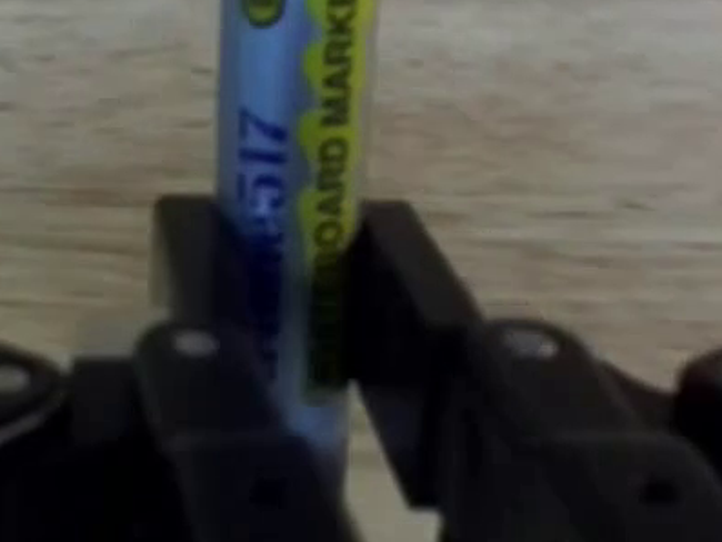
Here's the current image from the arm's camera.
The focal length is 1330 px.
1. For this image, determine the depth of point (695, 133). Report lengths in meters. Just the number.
0.285
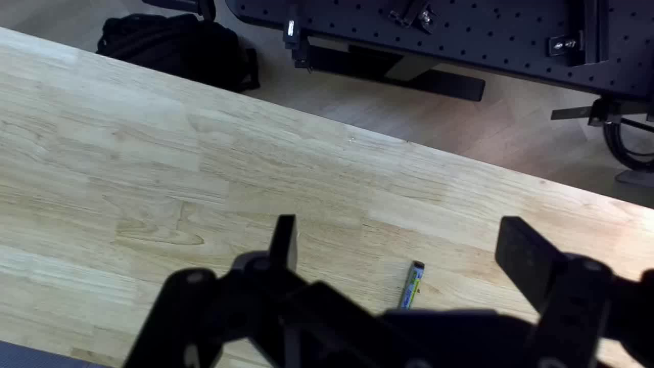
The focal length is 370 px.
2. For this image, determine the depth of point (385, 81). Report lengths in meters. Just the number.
1.240
